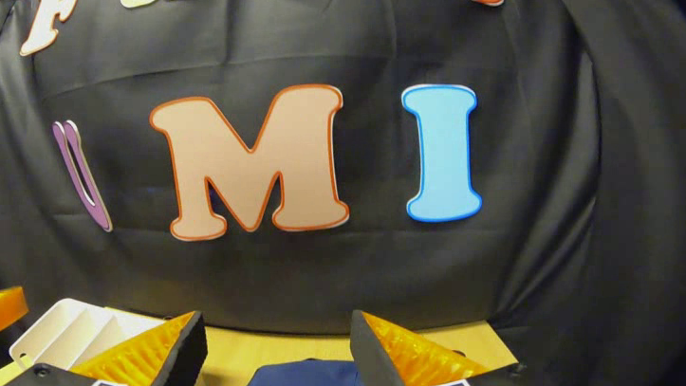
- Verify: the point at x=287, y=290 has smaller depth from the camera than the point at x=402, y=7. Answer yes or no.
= No.
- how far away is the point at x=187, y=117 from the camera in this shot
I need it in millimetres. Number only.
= 459
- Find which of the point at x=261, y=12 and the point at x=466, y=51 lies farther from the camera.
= point at x=466, y=51
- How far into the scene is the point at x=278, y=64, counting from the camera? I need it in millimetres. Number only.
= 466
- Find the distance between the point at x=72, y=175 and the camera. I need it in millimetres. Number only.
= 490
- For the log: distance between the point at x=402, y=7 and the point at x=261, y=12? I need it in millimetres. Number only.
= 271
